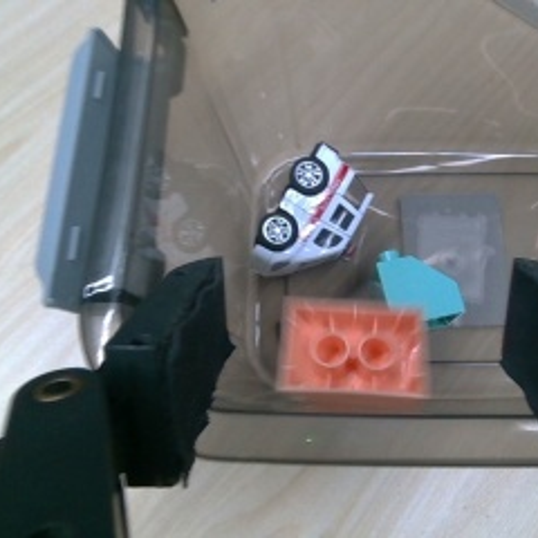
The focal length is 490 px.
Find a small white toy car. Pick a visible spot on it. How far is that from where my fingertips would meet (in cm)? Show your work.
Where the fingertips would meet: at (366, 301), depth ≈ 11.4 cm
Small white toy car: at (305, 229), depth ≈ 20.8 cm
Ahead = object depth − fingertip depth = 20.8 − 11.4 = 9.4 cm
Right of the fingertips ≈ -1.8 cm
Down from the fingertips ≈ -2.4 cm
Straight-line distance = √(ahead² + right² + down²) = √(9.4² + (-1.8)² + (-2.4)²) = 9.9 cm
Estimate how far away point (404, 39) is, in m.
0.289
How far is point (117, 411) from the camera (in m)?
0.071
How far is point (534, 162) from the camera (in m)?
0.261
